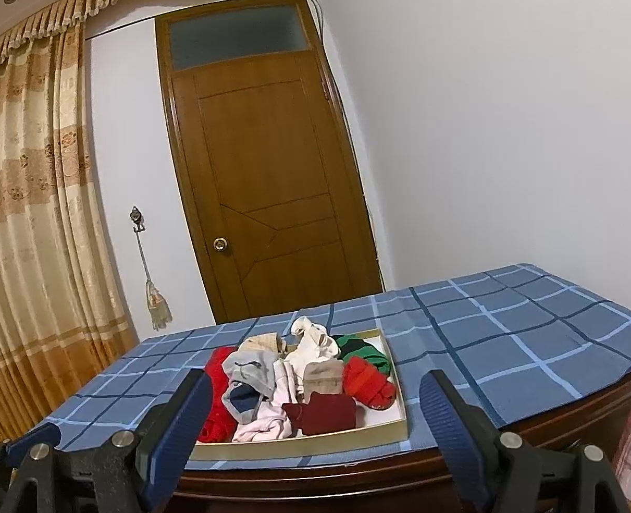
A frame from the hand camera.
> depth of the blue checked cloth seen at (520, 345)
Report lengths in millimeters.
372 mm
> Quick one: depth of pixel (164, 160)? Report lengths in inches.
53.4 in
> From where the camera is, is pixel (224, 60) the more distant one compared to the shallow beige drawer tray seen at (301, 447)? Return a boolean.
true
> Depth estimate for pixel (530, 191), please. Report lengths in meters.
0.653 m
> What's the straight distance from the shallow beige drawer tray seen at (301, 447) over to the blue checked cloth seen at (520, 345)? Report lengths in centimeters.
32.5 cm
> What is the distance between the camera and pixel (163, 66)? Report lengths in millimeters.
1303 mm
